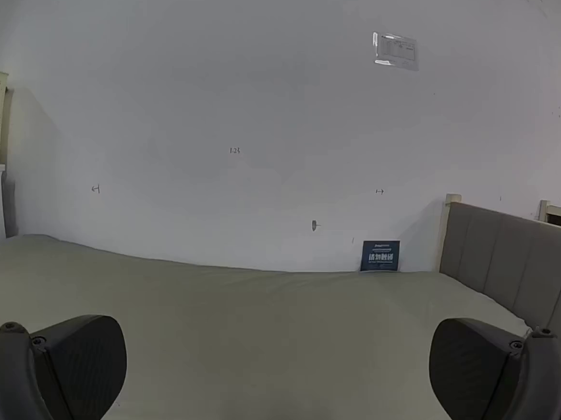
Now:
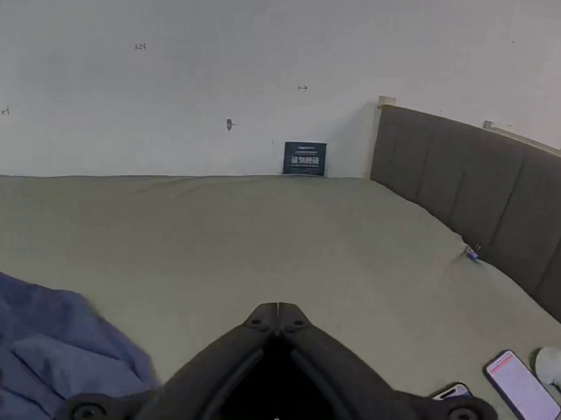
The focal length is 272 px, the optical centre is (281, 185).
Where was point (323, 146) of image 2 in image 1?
[397, 244]
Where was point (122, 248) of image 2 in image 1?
[232, 339]
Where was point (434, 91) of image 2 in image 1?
[493, 181]
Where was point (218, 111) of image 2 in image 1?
[304, 213]
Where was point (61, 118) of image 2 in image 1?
[154, 207]
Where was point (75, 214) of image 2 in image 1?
[176, 302]
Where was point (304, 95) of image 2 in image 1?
[380, 198]
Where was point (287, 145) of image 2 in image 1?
[366, 243]
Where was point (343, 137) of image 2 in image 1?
[414, 234]
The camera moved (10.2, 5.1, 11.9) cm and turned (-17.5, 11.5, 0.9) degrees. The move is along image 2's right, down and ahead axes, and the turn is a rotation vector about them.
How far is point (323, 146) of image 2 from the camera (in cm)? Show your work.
In image 1: (397, 244)
Lens distortion: too large to triangulate
Depth by eye ≈ 111.3 cm
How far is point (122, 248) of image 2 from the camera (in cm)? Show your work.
In image 1: (232, 339)
Lens distortion: too large to triangulate
Depth by eye ≈ 50.2 cm
